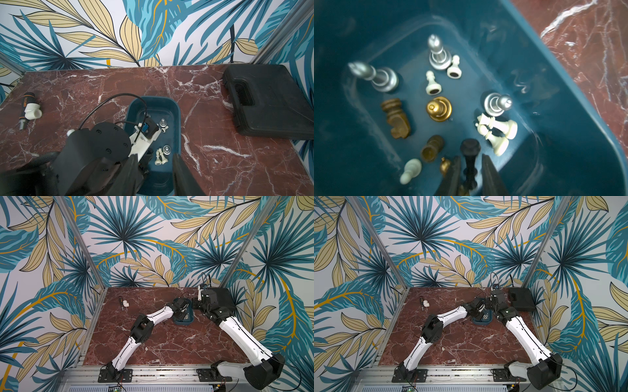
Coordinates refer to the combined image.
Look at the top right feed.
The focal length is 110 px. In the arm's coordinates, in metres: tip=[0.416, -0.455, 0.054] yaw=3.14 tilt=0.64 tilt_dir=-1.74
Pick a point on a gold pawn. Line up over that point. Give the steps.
Gold pawn: at (438, 108)
Where the gripper would land: (470, 159)
Gap right in the image: about -0.027 m
Gap up in the image: about 0.040 m
Image right, in the arm's axes = (cos(yaw), sin(yaw)) = (cos(3.14), sin(3.14)) = (-1.000, 0.002)
Image up, in the arm's axes = (-sin(yaw), cos(yaw)) = (-0.002, -1.000)
Move = gap right * image right + gap up * image up = -0.027 * (-1.000, 0.002) + 0.040 * (-0.002, -1.000) = (0.027, -0.040) m
New position = tip + move = (0.416, -0.455) + (0.027, -0.040) = (0.443, -0.495) m
Length of the move = sqrt(0.027^2 + (-0.040)^2) = 0.048 m
Already lined up (within 0.02 m)? 0.048 >= 0.02, so no
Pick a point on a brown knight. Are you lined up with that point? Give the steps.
Brown knight: at (397, 118)
Where the gripper would land: (470, 159)
Gap right in the image: about -0.070 m
Gap up in the image: about 0.032 m
Image right, in the arm's axes = (cos(yaw), sin(yaw)) = (cos(3.14), sin(3.14)) = (-1.000, 0.002)
Image up, in the arm's axes = (-sin(yaw), cos(yaw)) = (-0.002, -1.000)
Move = gap right * image right + gap up * image up = -0.070 * (-1.000, 0.002) + 0.032 * (-0.002, -1.000) = (0.070, -0.032) m
New position = tip + move = (0.416, -0.455) + (0.070, -0.032) = (0.486, -0.487) m
Length of the move = sqrt(0.070^2 + (-0.032)^2) = 0.077 m
Lined up (within 0.02 m)? 0.077 >= 0.02, so no
